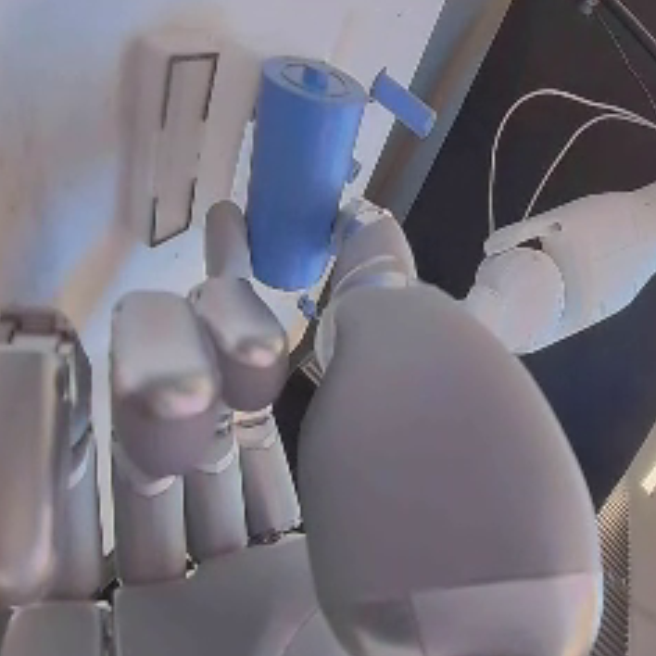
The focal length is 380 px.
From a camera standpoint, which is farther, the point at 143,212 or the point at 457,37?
the point at 457,37

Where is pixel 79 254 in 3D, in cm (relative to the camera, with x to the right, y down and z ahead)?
(-8.3, -1.9, 10.7)

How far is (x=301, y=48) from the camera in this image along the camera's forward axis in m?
0.148

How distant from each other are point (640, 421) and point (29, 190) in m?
1.379

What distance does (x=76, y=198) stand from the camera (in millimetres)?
94

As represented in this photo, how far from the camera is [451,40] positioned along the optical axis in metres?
0.347

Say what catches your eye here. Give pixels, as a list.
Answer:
- blue cylinder (307,170)

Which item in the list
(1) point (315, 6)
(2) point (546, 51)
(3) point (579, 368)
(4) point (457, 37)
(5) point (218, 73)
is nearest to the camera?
(5) point (218, 73)

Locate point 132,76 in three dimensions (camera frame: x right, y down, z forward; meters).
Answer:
(-0.055, -0.058, 0.089)

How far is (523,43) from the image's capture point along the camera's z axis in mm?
567

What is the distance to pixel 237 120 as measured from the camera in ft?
0.409

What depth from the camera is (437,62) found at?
0.346 meters

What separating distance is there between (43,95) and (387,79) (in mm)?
201

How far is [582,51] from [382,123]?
0.542 m

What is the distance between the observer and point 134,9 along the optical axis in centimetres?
7.7

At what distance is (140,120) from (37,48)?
39 mm

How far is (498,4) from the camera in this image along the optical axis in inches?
17.69

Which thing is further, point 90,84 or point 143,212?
point 143,212
